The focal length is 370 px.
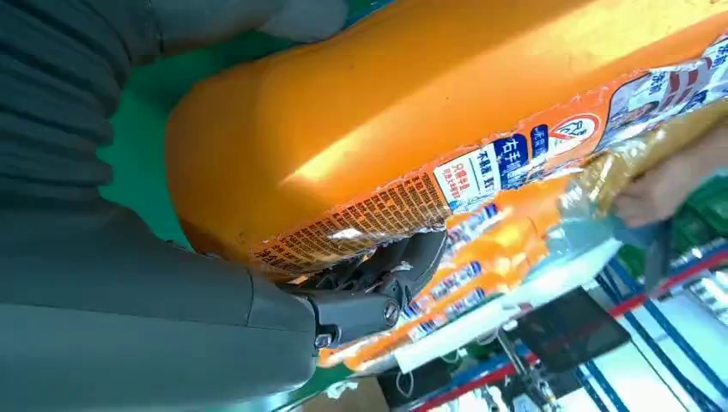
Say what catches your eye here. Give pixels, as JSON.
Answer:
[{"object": "bottle", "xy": [412, 119]}]

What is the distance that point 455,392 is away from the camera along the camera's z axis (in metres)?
2.28
